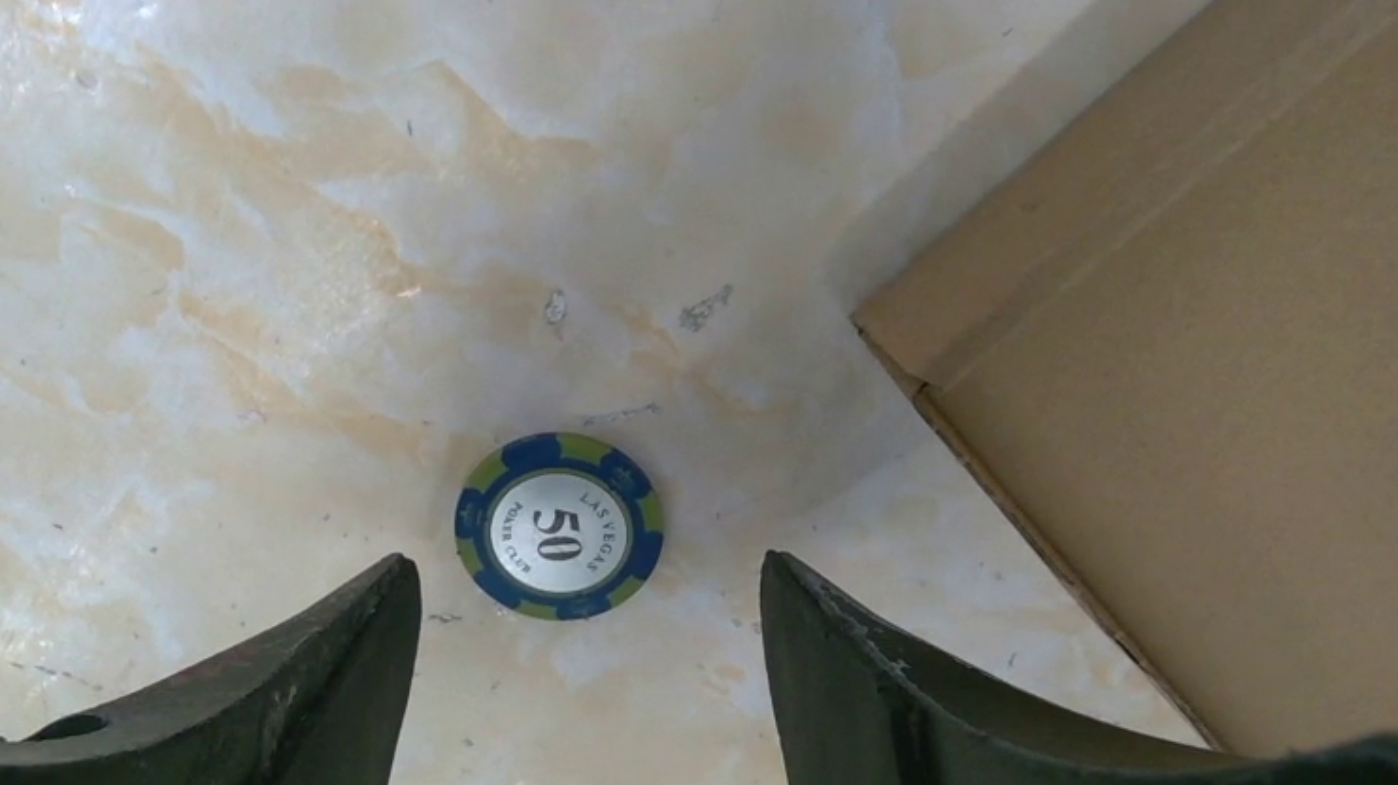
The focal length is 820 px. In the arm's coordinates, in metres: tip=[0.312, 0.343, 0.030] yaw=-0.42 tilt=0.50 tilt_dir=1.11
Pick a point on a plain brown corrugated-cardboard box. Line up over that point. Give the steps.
Plain brown corrugated-cardboard box: pixel (1142, 338)
Spot straight below the gripper: (590, 550)
Offset right in the image ≈ 0.098 m
Offset up in the image ≈ 0.041 m
Image right, in the arm's axes = (cos(yaw), sin(yaw)) = (cos(-0.42), sin(-0.42)) = (0.913, -0.408)
Image up, in the arm's axes = (-sin(yaw), cos(yaw)) = (0.408, 0.913)
Move = offset right * image right + offset up * image up = 0.098 * (0.913, -0.408) + 0.041 * (0.408, 0.913) = (0.106, -0.003) m
Goal = tip + move = (0.312, 0.343) + (0.106, -0.003) = (0.418, 0.340) m
Distance to move = sqrt(0.106^2 + (-0.003)^2) = 0.106 m
Lined up before moving (within 0.02 m)? 0.106 >= 0.02, so no
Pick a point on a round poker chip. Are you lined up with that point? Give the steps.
Round poker chip: pixel (559, 508)
Spot straight below the gripper: (590, 550)
Offset right in the image ≈ -0.005 m
Offset up in the image ≈ 0.009 m
Image right, in the arm's axes = (cos(yaw), sin(yaw)) = (cos(-0.42), sin(-0.42)) = (0.913, -0.408)
Image up, in the arm's axes = (-sin(yaw), cos(yaw)) = (0.408, 0.913)
Move = offset right * image right + offset up * image up = -0.005 * (0.913, -0.408) + 0.009 * (0.408, 0.913) = (-0.001, 0.010) m
Goal = tip + move = (0.312, 0.343) + (-0.001, 0.010) = (0.311, 0.353) m
Distance to move = sqrt((-0.001)^2 + 0.010^2) = 0.010 m
Lined up (within 0.02 m)? 0.010 < 0.02, so yes
